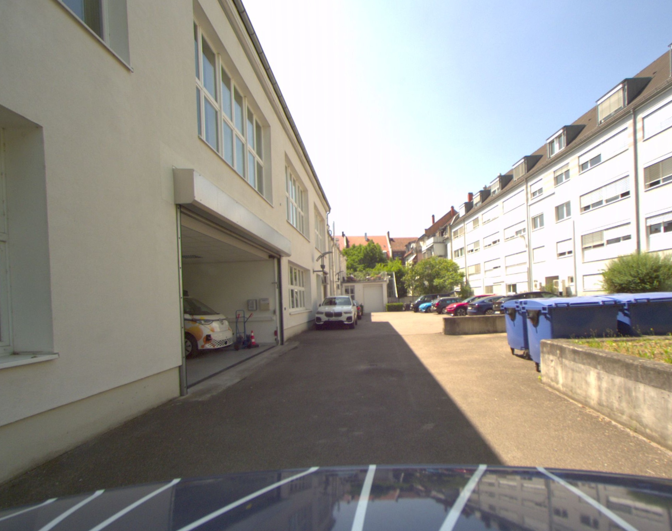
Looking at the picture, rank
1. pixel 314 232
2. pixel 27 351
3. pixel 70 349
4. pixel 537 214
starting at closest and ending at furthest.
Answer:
pixel 27 351, pixel 70 349, pixel 314 232, pixel 537 214

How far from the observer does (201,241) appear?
24.8 ft

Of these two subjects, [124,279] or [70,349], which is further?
[124,279]

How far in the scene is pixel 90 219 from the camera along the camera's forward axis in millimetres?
4266

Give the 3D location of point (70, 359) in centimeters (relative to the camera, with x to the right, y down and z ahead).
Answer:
(-280, 103, 376)

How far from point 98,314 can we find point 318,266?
16.2 meters

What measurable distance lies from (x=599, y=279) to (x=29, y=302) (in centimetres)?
2870

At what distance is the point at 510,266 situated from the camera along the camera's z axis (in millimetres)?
34060

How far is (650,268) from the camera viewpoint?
1347 centimetres

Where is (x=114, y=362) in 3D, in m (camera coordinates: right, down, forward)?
(-2.72, 1.23, 4.32)

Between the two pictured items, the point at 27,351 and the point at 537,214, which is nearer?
the point at 27,351

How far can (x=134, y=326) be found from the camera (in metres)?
4.74

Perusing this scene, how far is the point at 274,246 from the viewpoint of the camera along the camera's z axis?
33.7 ft

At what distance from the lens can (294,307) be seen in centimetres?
1510

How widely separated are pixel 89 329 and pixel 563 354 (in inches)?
243

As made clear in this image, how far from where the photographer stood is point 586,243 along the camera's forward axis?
23.0 meters

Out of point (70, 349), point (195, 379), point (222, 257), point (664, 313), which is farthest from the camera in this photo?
point (222, 257)

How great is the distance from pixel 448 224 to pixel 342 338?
45.6 meters

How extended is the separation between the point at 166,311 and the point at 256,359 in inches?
189

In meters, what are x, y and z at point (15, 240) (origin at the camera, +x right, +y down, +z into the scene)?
(-3.06, -0.21, 3.61)

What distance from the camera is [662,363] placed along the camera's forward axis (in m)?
3.29

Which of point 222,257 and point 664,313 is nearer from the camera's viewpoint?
point 664,313

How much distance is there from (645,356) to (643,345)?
88 centimetres
